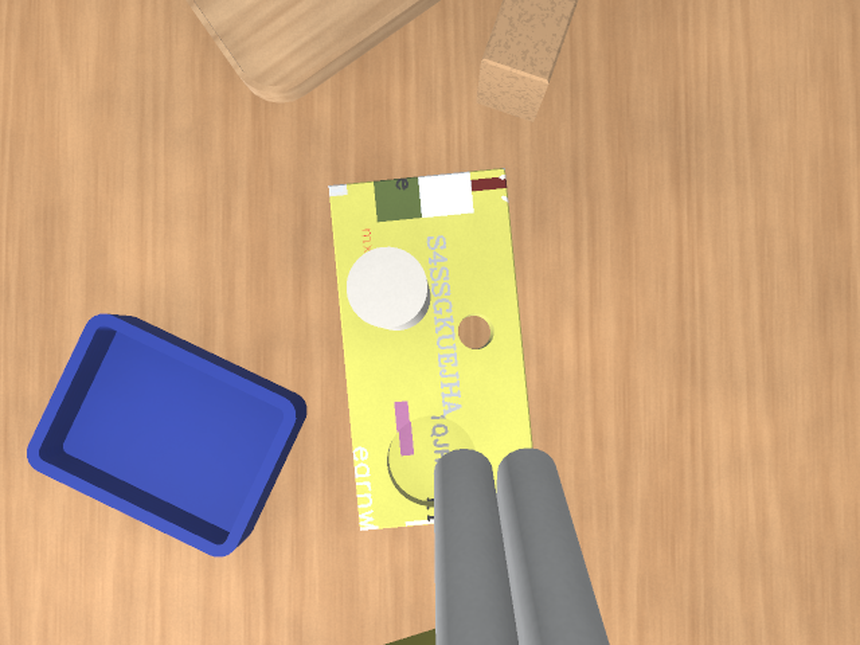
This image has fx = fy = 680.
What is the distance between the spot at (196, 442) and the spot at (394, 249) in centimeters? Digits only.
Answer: 10.9
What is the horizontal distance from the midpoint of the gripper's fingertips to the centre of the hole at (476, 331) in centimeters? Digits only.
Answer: 2.8
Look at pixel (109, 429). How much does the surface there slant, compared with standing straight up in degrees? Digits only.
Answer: 90
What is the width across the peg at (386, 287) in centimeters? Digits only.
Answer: 2.2
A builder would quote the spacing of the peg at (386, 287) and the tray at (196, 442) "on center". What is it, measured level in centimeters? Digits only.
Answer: 9.0
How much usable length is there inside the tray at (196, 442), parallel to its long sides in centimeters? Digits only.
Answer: 6.9
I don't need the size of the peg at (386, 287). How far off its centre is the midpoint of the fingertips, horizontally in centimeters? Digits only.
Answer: 4.6
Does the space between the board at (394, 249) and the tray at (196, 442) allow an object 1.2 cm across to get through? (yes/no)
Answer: Yes.
